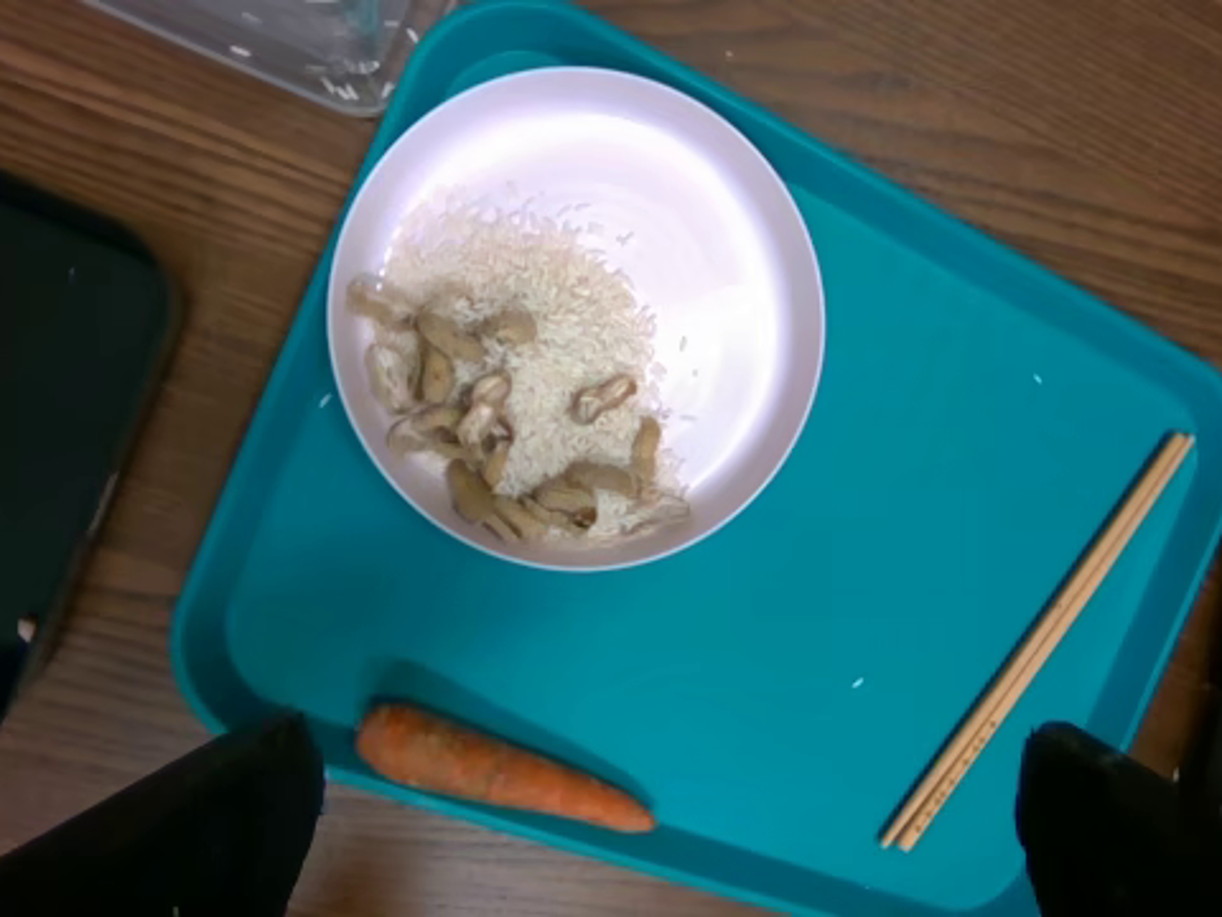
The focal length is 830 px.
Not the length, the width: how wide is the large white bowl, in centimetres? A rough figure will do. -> 19
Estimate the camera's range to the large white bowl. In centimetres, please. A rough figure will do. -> 31
